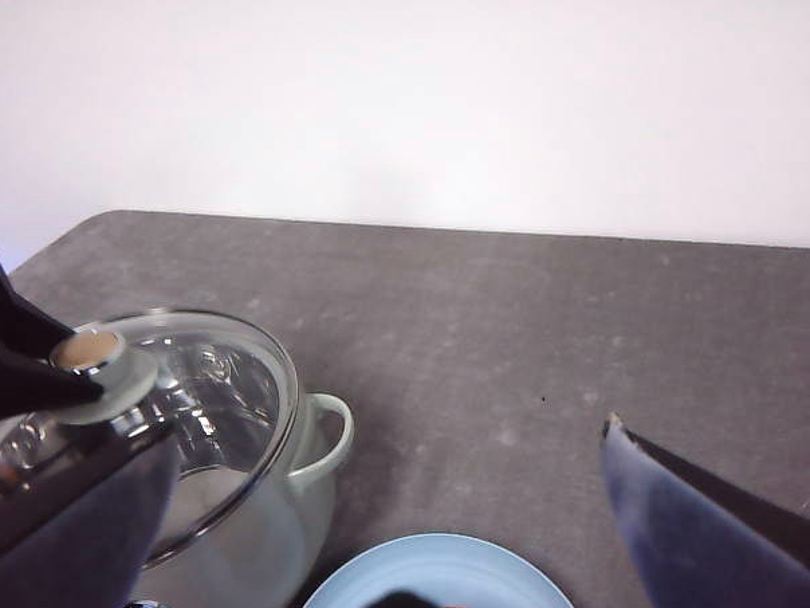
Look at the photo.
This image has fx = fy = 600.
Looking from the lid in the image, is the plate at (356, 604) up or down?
down
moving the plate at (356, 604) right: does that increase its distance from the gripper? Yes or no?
No
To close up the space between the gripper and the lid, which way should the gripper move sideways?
left
